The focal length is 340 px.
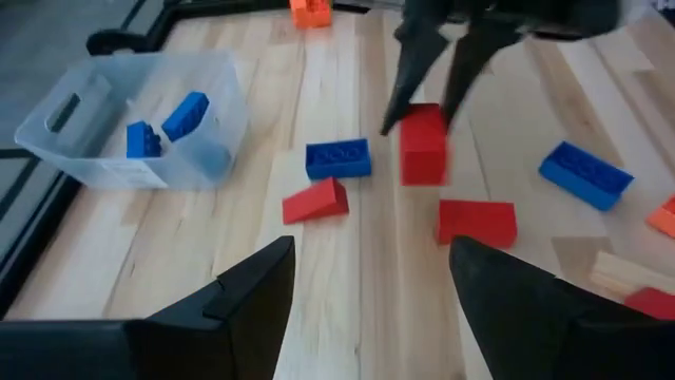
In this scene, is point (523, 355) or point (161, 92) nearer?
point (523, 355)

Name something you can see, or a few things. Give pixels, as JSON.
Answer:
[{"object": "clear bin", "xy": [128, 117]}]

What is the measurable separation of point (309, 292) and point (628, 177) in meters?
0.29

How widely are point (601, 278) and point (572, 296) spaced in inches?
9.75

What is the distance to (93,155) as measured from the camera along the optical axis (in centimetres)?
40.3

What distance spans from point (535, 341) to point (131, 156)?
1.307 feet

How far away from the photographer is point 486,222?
275mm

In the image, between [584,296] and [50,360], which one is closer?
[50,360]

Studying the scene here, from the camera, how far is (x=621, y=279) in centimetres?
25.2

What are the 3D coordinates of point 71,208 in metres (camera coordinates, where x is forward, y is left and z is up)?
(0.374, 0.298, -0.017)

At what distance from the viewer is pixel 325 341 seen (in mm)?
266

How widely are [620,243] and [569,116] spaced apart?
0.15 metres

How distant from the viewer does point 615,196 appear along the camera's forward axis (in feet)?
0.92

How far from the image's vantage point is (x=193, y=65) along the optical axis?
1.298 feet

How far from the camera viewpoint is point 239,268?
0.08m

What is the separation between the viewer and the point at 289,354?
0.866 feet

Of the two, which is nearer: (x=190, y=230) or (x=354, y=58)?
(x=190, y=230)

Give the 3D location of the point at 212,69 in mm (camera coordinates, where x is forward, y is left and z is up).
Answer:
(402, 151, 147)
